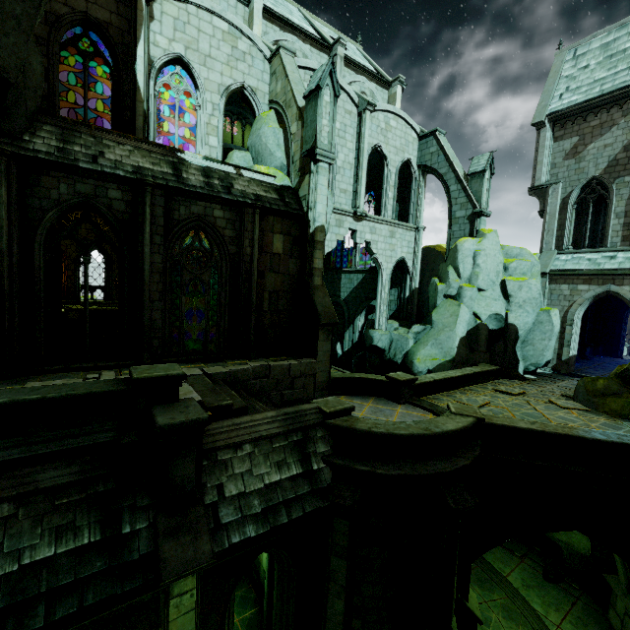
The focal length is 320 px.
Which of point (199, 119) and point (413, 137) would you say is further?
point (413, 137)

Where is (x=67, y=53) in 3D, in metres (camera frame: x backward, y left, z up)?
(-20.94, 16.46, 17.37)

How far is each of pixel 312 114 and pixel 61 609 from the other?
48.4 feet

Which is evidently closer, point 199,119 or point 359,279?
point 199,119

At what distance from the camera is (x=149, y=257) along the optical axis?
974 cm

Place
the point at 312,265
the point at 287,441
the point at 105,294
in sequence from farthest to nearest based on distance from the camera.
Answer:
1. the point at 105,294
2. the point at 312,265
3. the point at 287,441

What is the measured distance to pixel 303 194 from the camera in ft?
42.7

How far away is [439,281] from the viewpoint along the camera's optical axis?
19.2 m

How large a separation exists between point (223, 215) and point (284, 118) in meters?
6.59

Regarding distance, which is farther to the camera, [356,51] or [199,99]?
[356,51]

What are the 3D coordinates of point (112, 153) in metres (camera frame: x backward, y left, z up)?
(-9.67, 6.21, 4.97)

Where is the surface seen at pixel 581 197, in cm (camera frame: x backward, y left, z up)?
(-1922, -1625, 718)

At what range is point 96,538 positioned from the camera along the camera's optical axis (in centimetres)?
525

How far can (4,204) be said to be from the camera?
784 cm

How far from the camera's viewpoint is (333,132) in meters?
12.4

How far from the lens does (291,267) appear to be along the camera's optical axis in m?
12.9

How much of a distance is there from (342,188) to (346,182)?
494 mm

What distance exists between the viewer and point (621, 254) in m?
17.4

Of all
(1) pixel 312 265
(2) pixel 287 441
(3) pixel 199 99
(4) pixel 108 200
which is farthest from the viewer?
(3) pixel 199 99

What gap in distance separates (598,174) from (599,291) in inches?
272

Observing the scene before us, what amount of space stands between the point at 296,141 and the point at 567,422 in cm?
1503

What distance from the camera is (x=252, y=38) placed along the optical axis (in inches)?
585

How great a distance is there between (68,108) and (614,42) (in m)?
36.0
